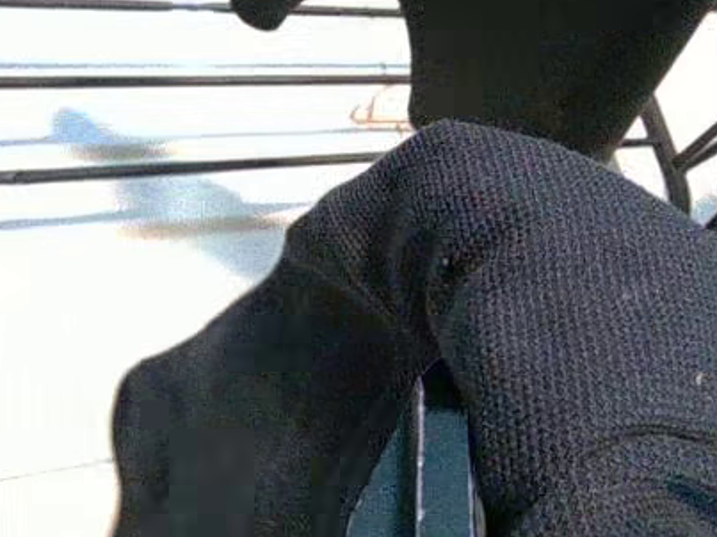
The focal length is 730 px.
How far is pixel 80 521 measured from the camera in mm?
769

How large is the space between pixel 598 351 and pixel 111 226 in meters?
0.88

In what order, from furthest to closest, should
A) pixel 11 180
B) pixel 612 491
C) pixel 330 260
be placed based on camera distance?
pixel 11 180 > pixel 330 260 > pixel 612 491

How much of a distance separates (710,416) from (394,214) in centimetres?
5.5

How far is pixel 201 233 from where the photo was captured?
91.0 centimetres

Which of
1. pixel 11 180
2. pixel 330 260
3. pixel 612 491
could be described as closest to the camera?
pixel 612 491

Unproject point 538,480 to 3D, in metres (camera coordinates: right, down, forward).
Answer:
(0.017, 0.021, 0.068)

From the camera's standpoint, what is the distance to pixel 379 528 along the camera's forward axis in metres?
0.07

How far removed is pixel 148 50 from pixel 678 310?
99.7 centimetres

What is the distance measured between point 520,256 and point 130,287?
83.2 centimetres

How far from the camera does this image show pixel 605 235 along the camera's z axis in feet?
0.29

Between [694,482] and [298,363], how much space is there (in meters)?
0.10

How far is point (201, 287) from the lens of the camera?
887 millimetres

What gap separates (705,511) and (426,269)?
0.156 feet

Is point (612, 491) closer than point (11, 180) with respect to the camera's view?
Yes

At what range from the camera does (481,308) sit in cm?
8.2

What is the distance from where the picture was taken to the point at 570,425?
6.9cm

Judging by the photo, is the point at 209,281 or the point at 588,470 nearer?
the point at 588,470

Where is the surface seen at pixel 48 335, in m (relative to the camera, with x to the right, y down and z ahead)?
(-0.342, 0.074, 0.827)

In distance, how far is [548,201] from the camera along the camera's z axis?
0.09m

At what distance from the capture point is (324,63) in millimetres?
1055

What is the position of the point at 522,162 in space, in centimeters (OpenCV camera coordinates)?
(2.3, -1.5, 10.0)

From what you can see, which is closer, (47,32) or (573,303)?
(573,303)
